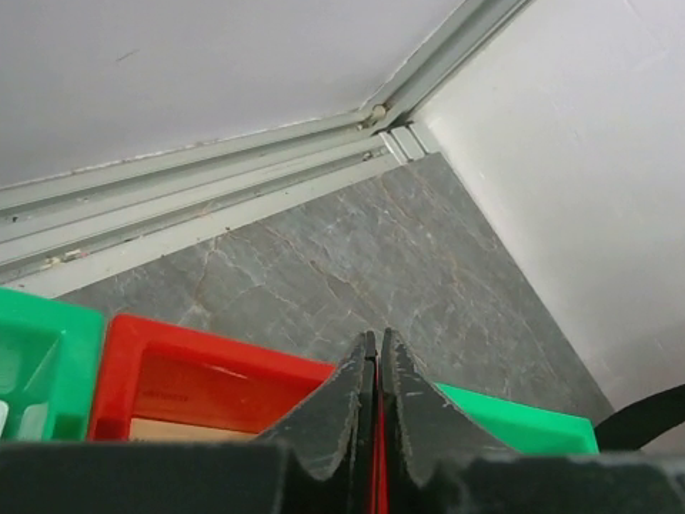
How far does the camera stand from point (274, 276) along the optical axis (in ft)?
1.020

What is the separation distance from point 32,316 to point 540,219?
1.369ft

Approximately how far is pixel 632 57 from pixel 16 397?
1.409 feet

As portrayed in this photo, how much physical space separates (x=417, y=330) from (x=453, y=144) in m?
0.220

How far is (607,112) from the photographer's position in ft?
1.380

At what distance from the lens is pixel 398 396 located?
10.0cm

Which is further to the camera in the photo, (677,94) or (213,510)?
(677,94)

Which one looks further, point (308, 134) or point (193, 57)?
point (308, 134)

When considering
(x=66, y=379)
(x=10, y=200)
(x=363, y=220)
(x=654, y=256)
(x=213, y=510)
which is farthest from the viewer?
(x=654, y=256)

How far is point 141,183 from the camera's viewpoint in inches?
12.53

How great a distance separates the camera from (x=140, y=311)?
257mm

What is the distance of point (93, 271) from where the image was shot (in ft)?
0.866

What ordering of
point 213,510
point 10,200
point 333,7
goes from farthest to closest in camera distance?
point 333,7 → point 10,200 → point 213,510

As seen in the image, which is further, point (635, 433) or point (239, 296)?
point (635, 433)

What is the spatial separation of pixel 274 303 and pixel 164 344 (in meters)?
0.132

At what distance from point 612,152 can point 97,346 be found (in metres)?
0.402

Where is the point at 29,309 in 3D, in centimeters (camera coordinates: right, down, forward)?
(-8.3, 1.4, 15.4)

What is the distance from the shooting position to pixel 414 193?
0.428 metres

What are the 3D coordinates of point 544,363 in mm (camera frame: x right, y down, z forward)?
(158, 83, 424)

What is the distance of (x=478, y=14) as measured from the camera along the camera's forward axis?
0.434m

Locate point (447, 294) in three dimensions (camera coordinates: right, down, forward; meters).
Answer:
(0.075, 0.027, 0.392)

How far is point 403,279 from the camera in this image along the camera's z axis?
37.2 cm

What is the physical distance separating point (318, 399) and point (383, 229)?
29.1cm
